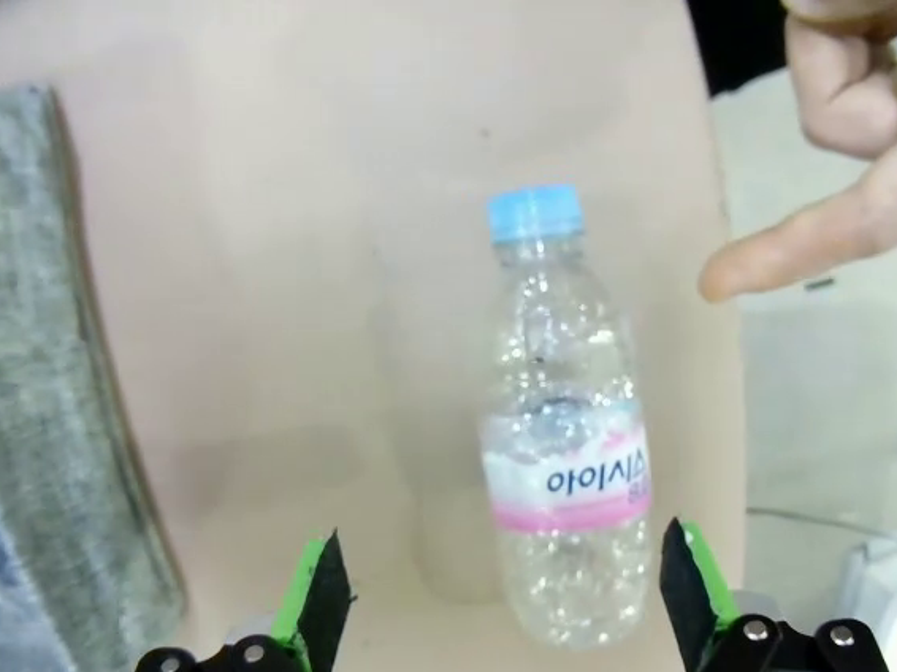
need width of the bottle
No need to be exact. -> Around 5 cm
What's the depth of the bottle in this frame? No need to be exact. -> Around 18 cm
